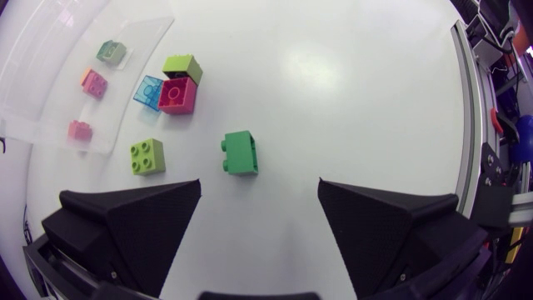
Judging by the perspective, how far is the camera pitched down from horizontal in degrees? 80°.
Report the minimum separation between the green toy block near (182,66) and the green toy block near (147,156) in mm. 65 mm.
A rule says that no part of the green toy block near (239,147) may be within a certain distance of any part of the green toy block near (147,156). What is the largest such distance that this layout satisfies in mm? 70 mm.
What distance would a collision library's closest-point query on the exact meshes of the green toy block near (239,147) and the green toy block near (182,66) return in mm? 77 mm.
